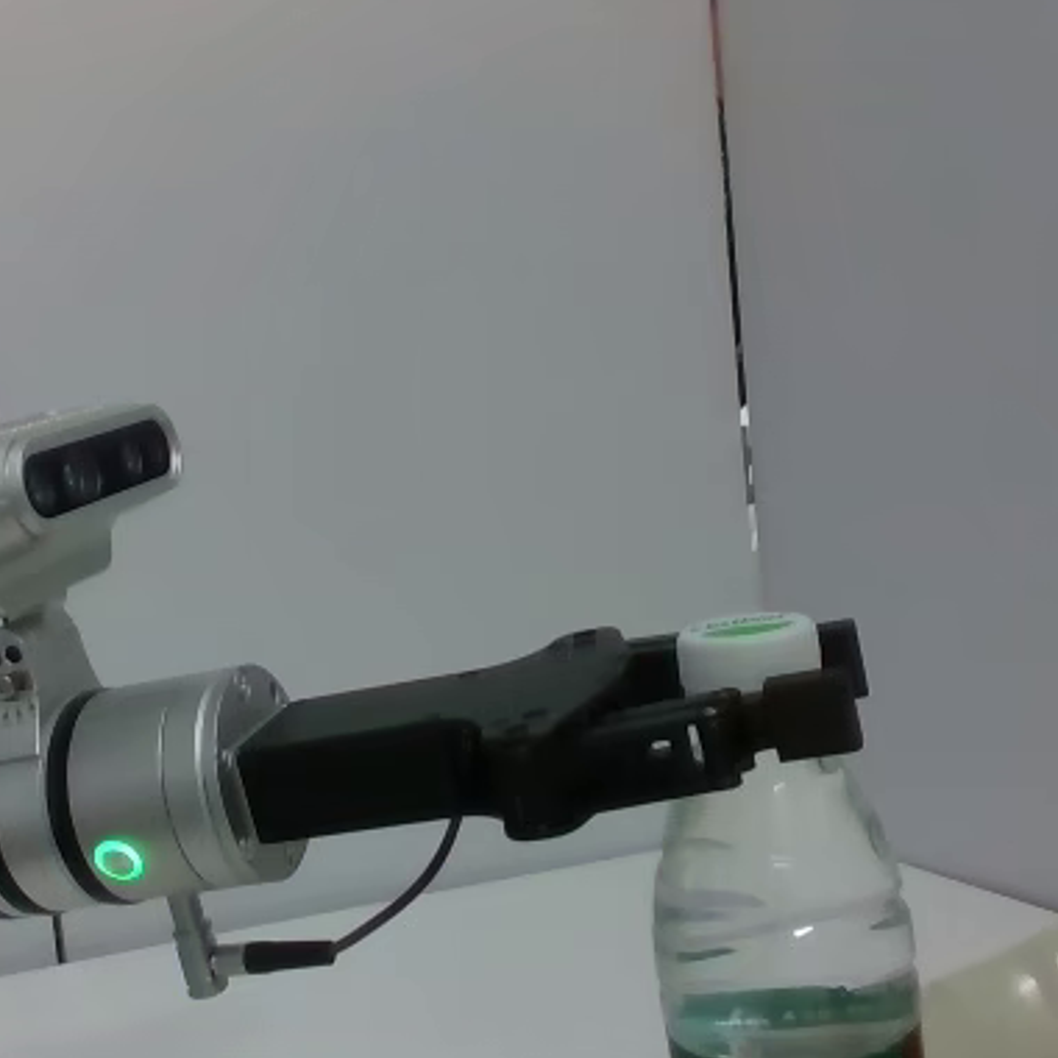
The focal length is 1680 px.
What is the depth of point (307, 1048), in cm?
66.2
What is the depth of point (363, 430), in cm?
84.7
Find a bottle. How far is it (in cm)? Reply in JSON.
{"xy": [780, 917], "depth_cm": 38.2}
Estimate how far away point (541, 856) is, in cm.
89.9
